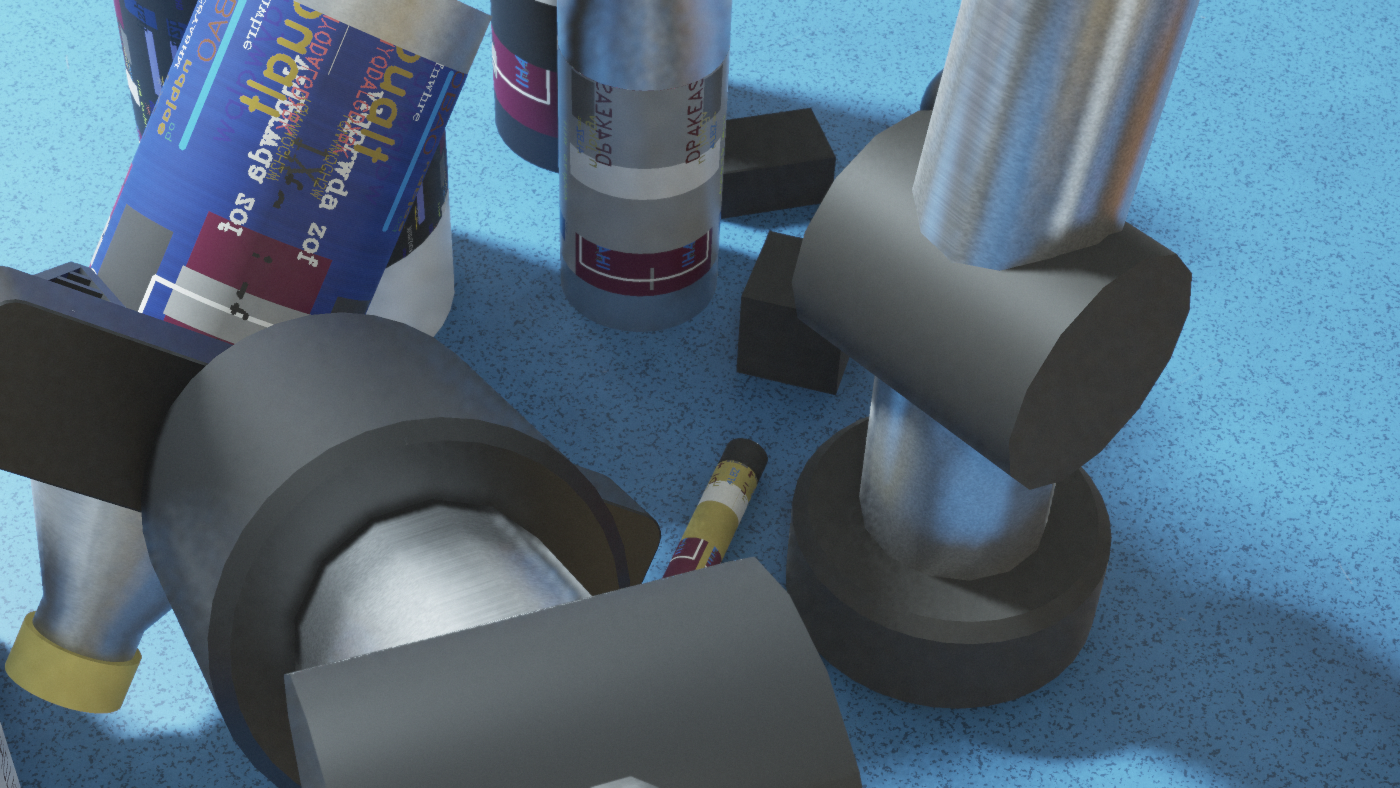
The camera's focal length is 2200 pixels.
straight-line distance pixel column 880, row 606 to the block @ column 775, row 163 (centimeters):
19.7
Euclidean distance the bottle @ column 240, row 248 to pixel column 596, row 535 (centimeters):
16.6
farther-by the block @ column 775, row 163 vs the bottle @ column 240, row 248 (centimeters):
21.0
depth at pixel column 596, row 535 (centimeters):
37.0
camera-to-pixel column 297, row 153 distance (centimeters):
49.7
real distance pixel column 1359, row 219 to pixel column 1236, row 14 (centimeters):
11.7
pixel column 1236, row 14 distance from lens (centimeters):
81.2
